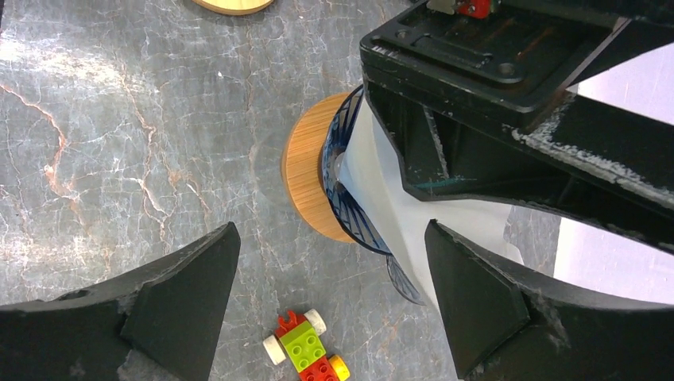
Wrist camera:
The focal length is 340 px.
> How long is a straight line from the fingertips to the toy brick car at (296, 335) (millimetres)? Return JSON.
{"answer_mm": 216}
